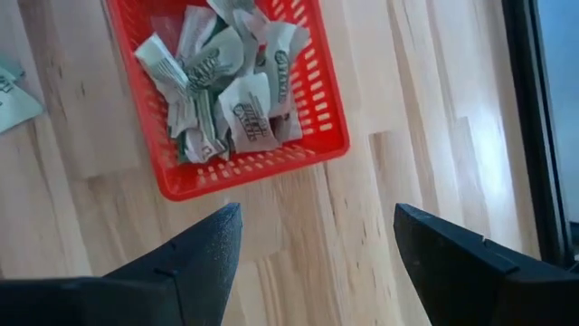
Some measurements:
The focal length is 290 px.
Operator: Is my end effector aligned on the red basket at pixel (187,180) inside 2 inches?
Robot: no
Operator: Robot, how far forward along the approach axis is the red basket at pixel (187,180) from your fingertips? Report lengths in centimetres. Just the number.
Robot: 6.3
